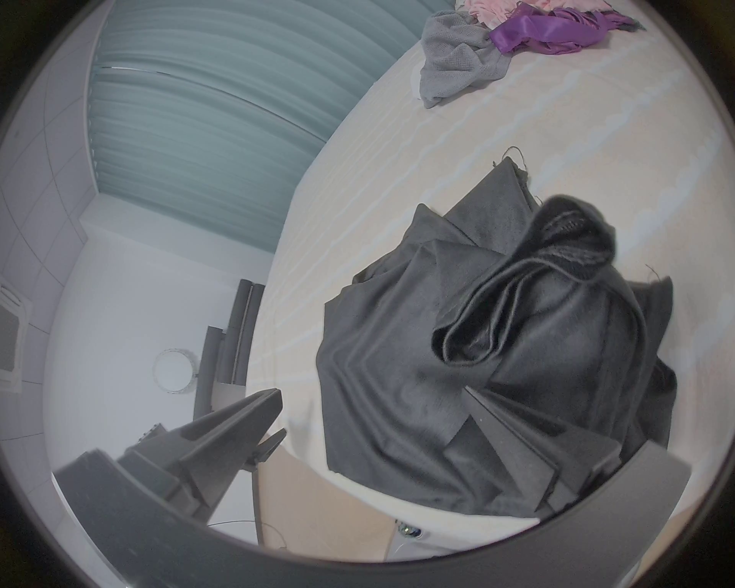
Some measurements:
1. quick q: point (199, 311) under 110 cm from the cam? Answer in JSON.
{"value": false}
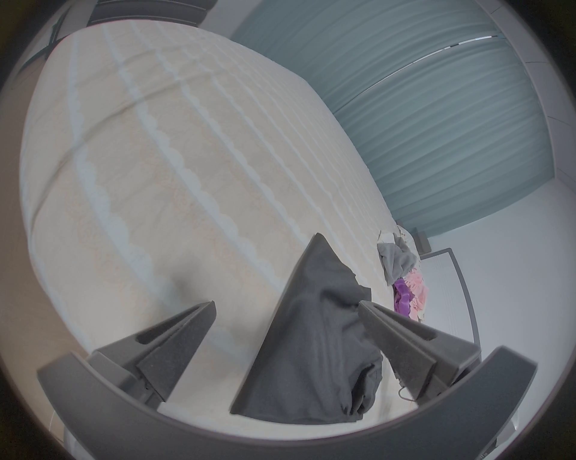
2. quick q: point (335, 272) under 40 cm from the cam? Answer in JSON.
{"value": true}
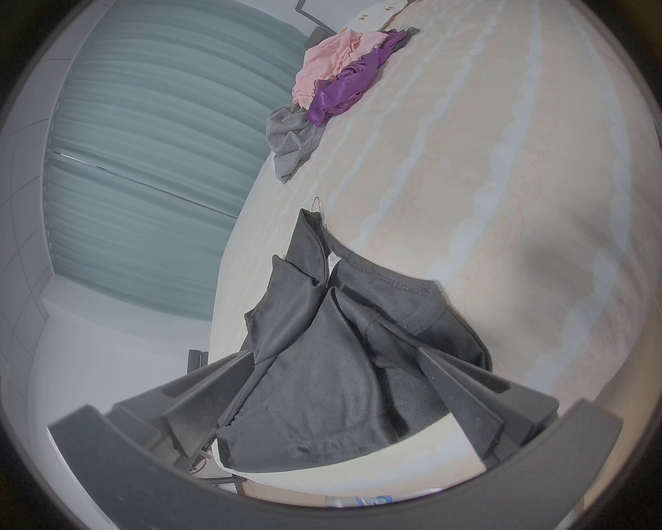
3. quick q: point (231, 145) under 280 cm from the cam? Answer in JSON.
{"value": true}
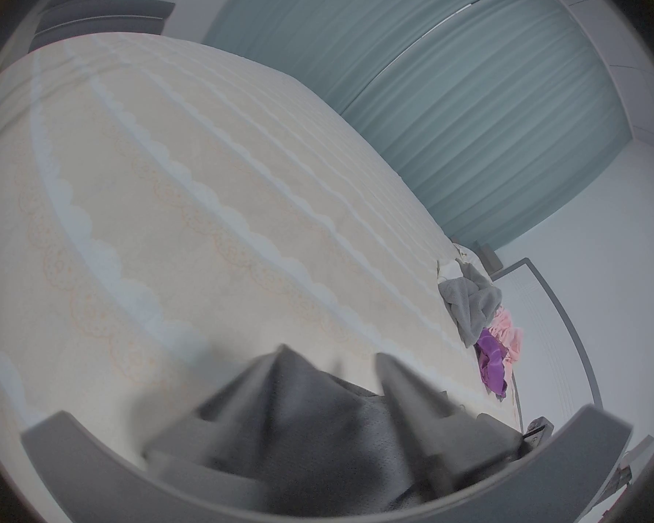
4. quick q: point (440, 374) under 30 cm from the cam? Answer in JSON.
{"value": true}
